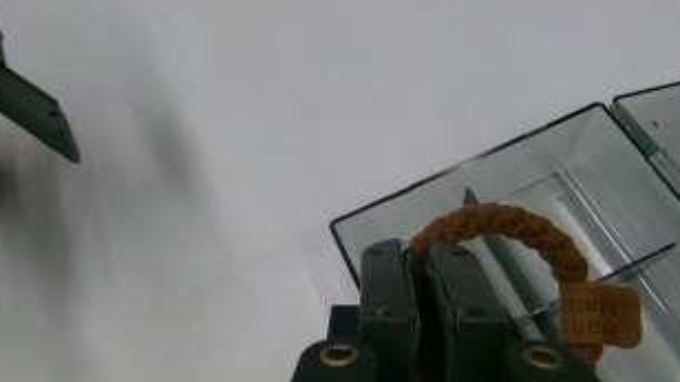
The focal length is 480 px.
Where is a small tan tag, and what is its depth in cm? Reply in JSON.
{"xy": [603, 314], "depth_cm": 8.6}
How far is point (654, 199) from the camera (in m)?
0.200
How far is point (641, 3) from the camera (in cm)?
27.2
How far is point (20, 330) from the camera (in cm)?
23.8
